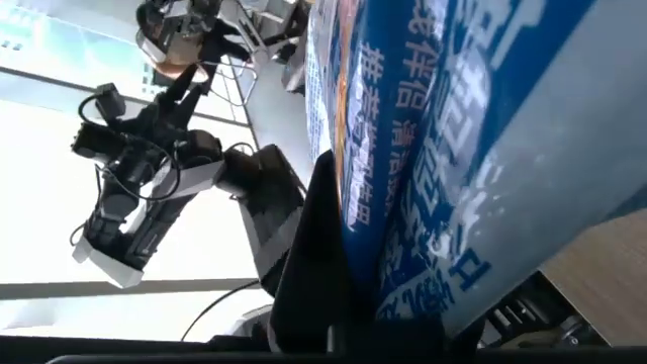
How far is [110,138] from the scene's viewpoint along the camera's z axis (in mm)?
504

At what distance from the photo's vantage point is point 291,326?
72 millimetres

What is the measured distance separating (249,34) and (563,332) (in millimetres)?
1902

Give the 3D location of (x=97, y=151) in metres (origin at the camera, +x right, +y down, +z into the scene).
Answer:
(-0.345, -0.045, 0.500)

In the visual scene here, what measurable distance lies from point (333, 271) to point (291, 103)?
2409mm

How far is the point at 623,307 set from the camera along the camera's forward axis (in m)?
0.268

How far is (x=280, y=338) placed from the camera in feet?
0.232

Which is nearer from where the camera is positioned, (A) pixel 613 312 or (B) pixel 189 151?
(A) pixel 613 312

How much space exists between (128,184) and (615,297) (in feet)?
2.061

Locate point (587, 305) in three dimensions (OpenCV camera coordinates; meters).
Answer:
(0.228, 0.109, 0.286)

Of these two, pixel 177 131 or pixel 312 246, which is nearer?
pixel 312 246

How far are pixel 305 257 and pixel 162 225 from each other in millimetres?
612

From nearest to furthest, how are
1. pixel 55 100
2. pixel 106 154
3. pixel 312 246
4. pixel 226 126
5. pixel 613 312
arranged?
pixel 312 246
pixel 613 312
pixel 106 154
pixel 55 100
pixel 226 126

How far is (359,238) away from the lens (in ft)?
0.252

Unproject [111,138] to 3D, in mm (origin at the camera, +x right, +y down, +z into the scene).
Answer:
(-326, -65, 505)

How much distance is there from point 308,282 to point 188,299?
163.7 cm

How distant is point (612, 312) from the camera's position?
0.895ft

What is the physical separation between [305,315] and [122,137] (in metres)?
0.546

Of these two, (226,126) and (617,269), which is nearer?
(617,269)

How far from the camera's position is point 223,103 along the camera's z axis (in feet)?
10.515

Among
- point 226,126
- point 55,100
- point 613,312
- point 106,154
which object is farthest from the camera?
point 226,126

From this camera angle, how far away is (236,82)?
3.438 m

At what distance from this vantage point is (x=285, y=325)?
0.237 feet
